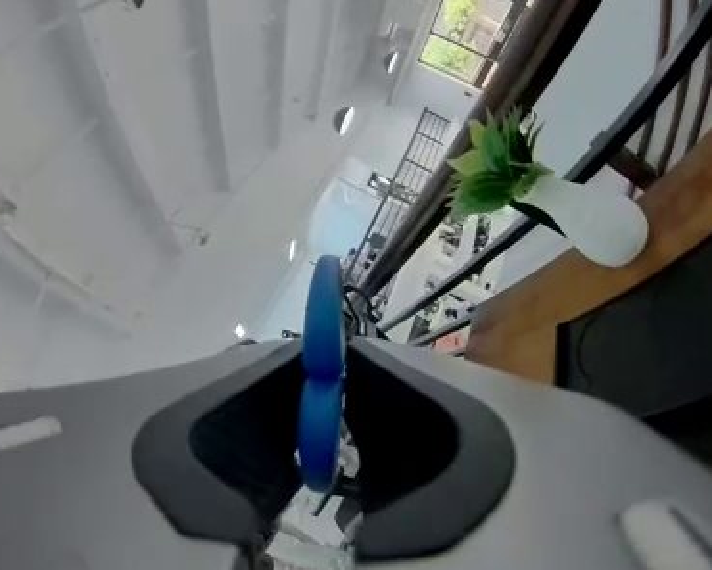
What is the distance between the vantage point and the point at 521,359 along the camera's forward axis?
1.760ft

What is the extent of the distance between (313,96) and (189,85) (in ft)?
9.839

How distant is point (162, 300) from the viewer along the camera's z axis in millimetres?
4141

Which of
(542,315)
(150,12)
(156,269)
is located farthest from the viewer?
(156,269)

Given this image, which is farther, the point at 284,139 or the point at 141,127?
the point at 284,139

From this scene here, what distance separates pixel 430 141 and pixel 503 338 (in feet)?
21.498

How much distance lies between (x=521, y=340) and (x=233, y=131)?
179.79 inches

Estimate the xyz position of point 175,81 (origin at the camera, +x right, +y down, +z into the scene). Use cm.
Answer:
(-202.1, -214.0, 231.7)

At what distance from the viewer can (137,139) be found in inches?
86.47

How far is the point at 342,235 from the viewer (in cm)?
620.5

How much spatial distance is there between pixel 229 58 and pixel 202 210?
2453 mm

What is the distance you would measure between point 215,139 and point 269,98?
1.240 m

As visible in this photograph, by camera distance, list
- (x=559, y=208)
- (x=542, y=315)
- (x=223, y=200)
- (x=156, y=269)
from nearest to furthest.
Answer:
1. (x=559, y=208)
2. (x=542, y=315)
3. (x=156, y=269)
4. (x=223, y=200)

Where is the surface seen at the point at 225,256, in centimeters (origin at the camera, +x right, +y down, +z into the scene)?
(-222.9, -41.9, 472.4)

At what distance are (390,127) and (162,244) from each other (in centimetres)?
530.0

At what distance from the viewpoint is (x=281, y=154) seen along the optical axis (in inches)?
208.45

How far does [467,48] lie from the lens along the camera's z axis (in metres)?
5.053

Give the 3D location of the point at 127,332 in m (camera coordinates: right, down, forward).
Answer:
(-3.293, 0.902, 3.704)

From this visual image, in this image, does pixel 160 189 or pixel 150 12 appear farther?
pixel 160 189

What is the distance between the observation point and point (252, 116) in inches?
154.55

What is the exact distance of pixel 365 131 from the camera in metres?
5.921

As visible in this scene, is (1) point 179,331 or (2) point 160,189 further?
(1) point 179,331

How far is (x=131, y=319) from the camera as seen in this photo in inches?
147.22
